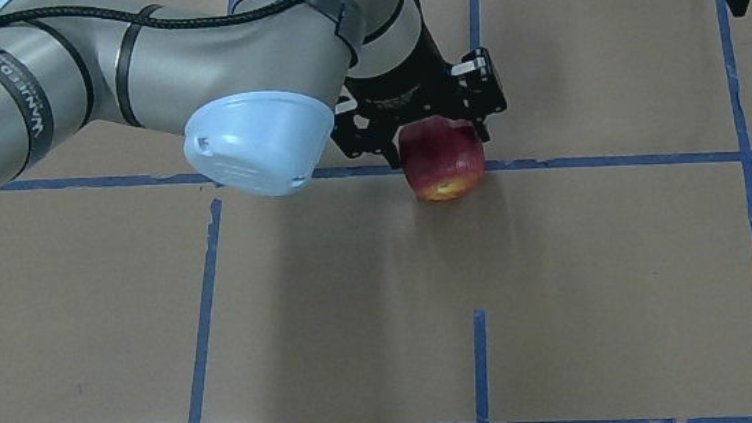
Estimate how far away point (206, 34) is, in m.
0.54
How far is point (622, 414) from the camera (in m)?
0.79
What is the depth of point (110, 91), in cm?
54.9
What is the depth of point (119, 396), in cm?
81.2
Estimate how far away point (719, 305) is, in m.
0.82
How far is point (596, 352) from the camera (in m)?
0.81
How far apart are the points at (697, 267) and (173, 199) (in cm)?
48.3
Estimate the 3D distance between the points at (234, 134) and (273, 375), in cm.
35.1
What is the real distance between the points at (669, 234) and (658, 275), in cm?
4.0
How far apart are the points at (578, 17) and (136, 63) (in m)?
0.51
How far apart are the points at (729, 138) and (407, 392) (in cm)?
37.3
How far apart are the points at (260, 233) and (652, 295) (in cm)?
35.5
